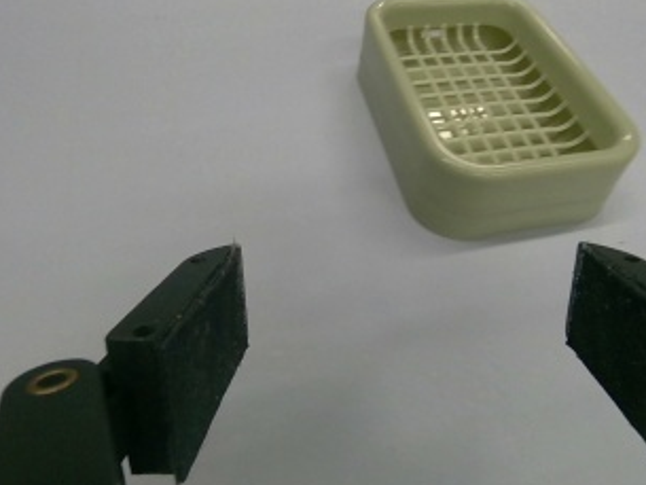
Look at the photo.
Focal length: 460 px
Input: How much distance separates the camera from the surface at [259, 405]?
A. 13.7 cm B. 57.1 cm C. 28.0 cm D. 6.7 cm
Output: A
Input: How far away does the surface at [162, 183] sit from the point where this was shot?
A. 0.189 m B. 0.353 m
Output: A
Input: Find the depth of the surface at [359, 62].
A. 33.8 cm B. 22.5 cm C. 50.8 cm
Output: B
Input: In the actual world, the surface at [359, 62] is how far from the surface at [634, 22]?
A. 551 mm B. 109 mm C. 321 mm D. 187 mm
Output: D
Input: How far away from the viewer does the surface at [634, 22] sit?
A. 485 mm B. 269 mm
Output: B
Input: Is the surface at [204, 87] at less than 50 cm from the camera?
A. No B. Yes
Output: B
